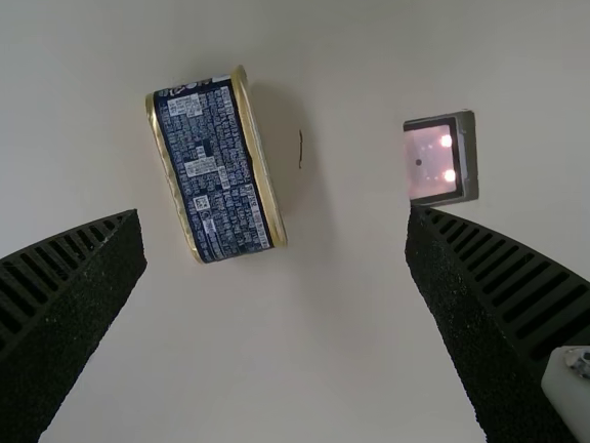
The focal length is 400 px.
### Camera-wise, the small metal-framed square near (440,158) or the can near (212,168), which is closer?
The can is closer to the camera.

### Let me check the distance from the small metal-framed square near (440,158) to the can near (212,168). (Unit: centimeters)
Close to 15.8 centimetres.

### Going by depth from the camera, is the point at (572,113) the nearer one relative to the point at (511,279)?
no

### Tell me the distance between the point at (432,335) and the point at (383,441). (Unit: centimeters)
It's about 9.4 centimetres.

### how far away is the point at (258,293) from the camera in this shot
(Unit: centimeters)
I'd estimate 27.2 centimetres.

